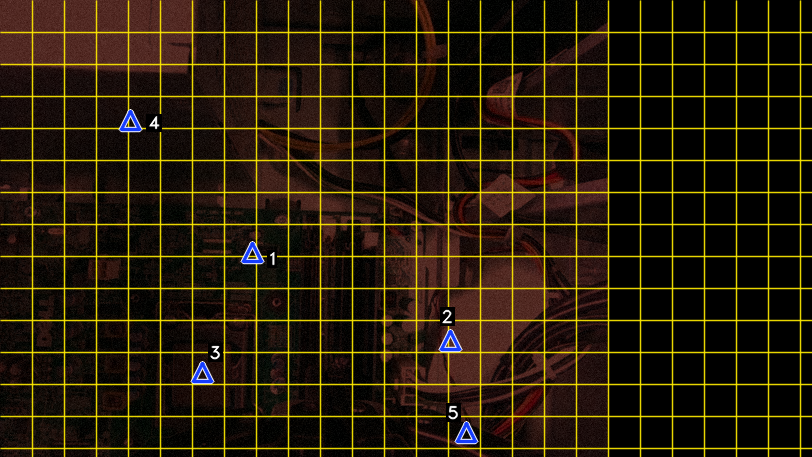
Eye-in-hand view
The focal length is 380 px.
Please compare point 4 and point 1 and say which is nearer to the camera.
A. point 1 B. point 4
B.
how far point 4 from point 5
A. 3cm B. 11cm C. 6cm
B.
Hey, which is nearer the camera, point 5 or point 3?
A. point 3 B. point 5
B.
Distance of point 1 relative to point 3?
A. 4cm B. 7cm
B.
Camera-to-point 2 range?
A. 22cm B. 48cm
A.
